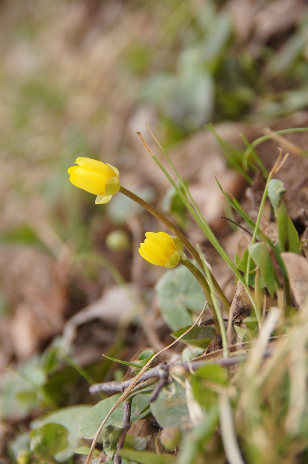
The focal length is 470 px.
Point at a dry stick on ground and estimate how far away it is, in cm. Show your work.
Pixel: (167, 370)
Edge pixels: (90, 391), (272, 348)
Span in pixels = √((272 - 90)² + (391 - 348)²) = 187 px
True span ≈ 5.1 cm
Depth = focal length · true span / span in pixels = 470 · 5.1 / 187 = 12.8 cm
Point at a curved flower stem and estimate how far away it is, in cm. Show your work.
Pixel: (180, 236)
Edge pixels: (121, 185), (228, 308)
Span in pixels = √((228 - 121)² + (308 - 185)²) = 163 px
True span ≈ 5.0 cm
Depth = focal length · true span / span in pixels = 470 · 5.0 / 163 = 14.4 cm
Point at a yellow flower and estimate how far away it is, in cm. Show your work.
Pixel: (95, 178)
Edge pixels: (72, 166), (118, 191)
Span in pixels = √((118 - 72)² + (191 - 166)²) = 52 px
True span ≈ 1.6 cm
Depth = focal length · true span / span in pixels = 470 · 1.6 / 52 = 14.5 cm
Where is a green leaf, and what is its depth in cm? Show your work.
Pixel: (283, 218)
Edge pixels: (272, 179), (293, 252)
Span in pixels = √((293 - 272)² + (252 - 179)²) = 76 px
True span ≈ 2.2 cm
Depth = focal length · true span / span in pixels = 470 · 2.2 / 76 = 13.6 cm
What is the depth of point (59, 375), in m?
0.205
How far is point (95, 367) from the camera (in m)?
0.209
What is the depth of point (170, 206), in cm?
21.4
